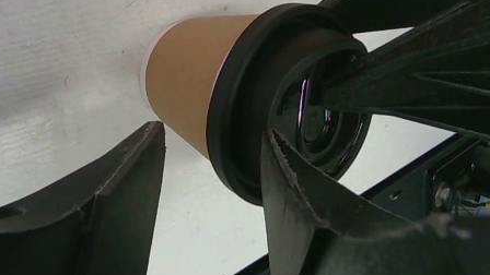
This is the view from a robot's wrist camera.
the tan paper cup at (x=187, y=56) fingertip range (cm): 5.4
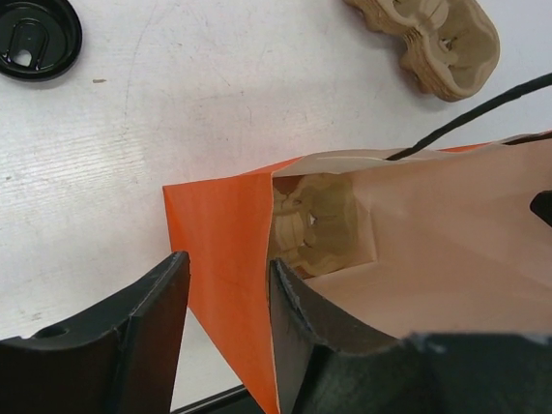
the black lid fingertip range (cm): 32.8
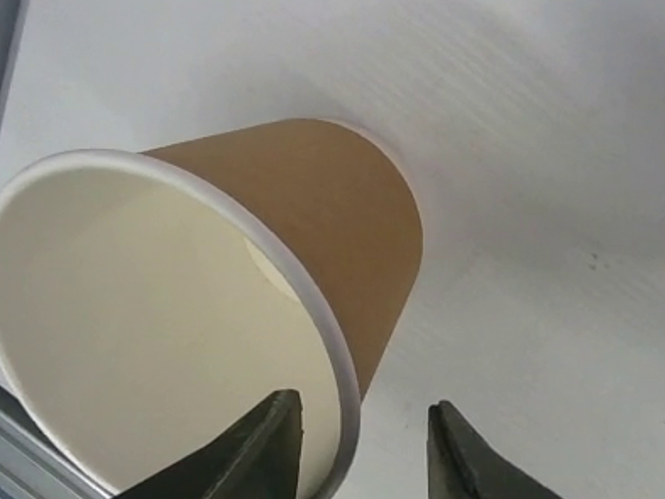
the lidless tan paper cup fingertip range (cm): 6.7
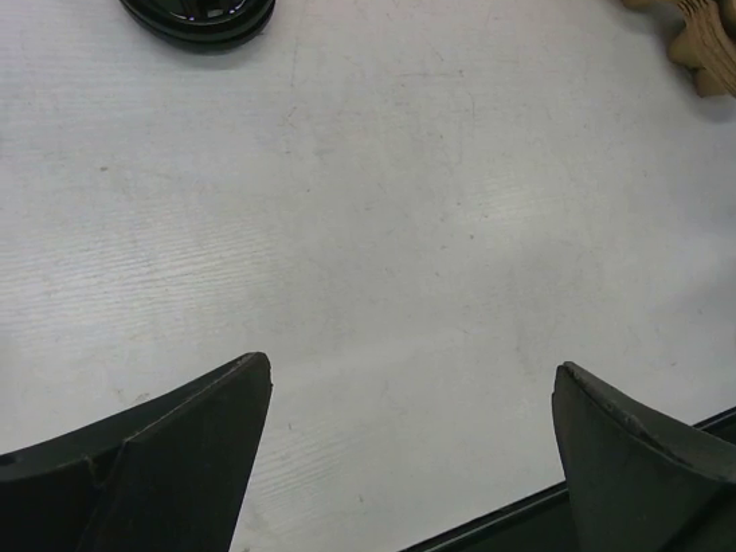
the black lid fingertip range (cm): 26.3
